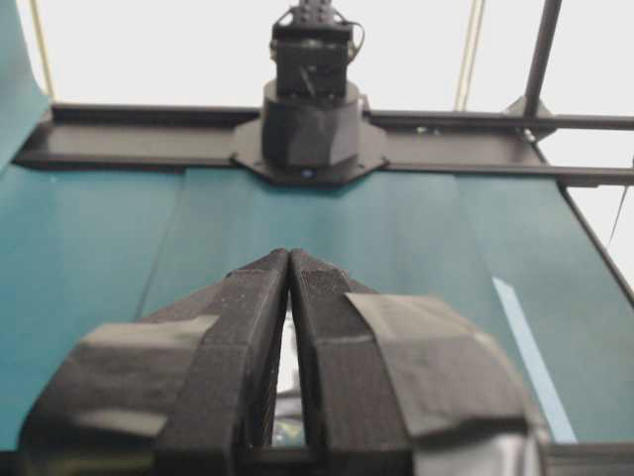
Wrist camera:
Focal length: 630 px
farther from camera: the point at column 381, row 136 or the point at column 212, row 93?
point at column 212, row 93

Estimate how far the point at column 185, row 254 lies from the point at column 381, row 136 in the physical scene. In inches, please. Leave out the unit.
14.3

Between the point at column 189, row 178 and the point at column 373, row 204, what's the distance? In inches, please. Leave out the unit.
8.9

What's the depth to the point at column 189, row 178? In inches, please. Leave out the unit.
30.1

